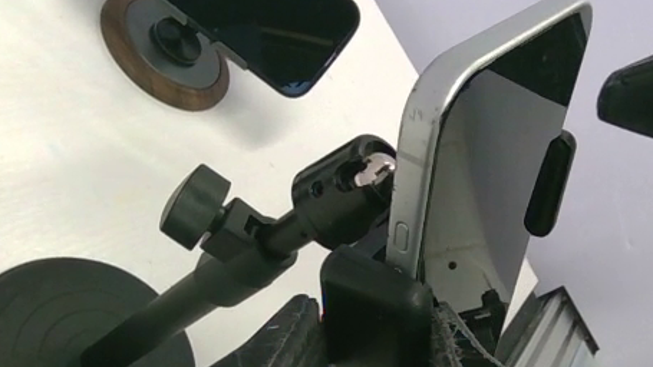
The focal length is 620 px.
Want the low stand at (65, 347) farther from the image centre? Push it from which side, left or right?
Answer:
Right
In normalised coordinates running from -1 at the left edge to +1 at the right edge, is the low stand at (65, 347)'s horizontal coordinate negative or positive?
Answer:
Negative
